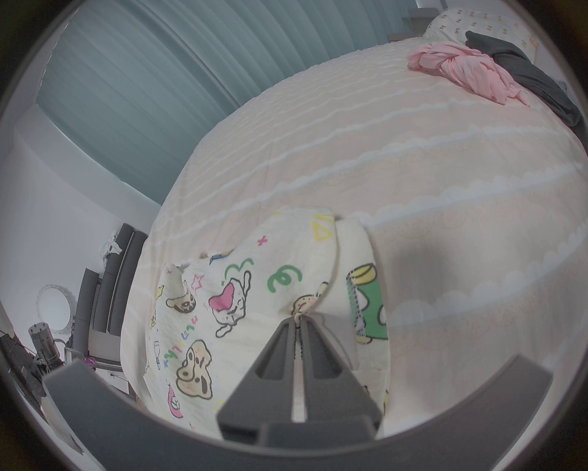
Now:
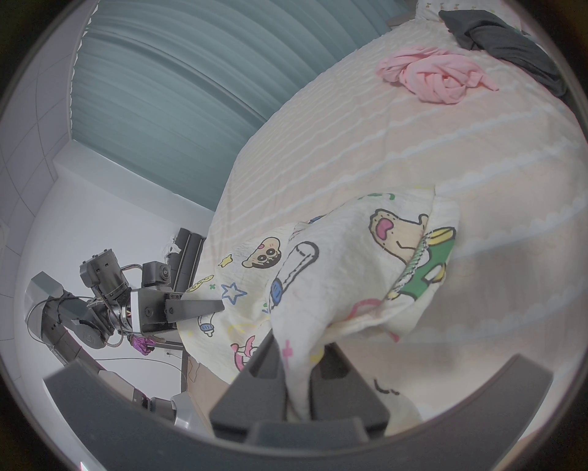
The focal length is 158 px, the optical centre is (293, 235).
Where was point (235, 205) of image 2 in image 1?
[192, 190]
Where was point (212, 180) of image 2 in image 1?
[167, 170]
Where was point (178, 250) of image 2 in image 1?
[119, 250]
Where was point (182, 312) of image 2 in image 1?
moved
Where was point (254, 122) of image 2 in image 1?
[226, 108]
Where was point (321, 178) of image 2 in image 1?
[364, 139]
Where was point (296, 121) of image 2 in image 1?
[289, 97]
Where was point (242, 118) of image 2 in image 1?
[215, 101]
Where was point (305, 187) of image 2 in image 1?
[332, 151]
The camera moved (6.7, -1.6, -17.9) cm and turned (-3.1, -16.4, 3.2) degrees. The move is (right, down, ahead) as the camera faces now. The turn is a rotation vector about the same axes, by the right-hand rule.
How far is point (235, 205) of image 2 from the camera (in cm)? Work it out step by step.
Match in image 1: (192, 190)
Lens distortion: too large to triangulate
Depth ≈ 67.1 cm
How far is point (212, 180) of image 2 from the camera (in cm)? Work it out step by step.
Match in image 1: (167, 170)
Lens distortion: too large to triangulate
Depth ≈ 181.0 cm
